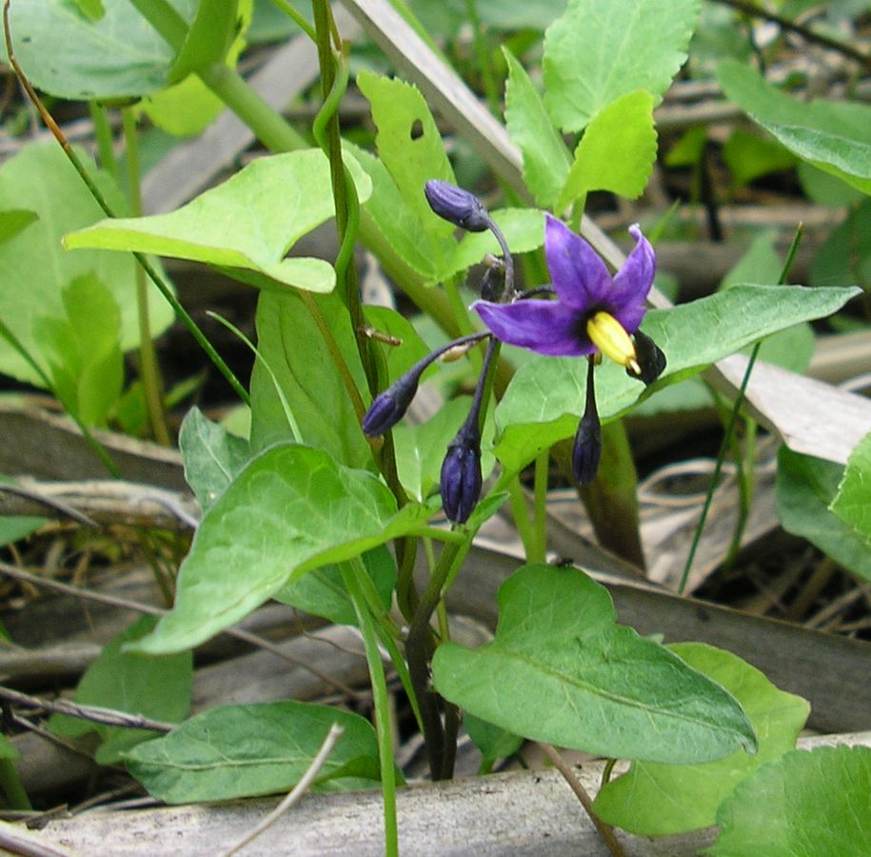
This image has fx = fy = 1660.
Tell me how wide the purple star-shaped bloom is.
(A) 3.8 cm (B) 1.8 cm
B
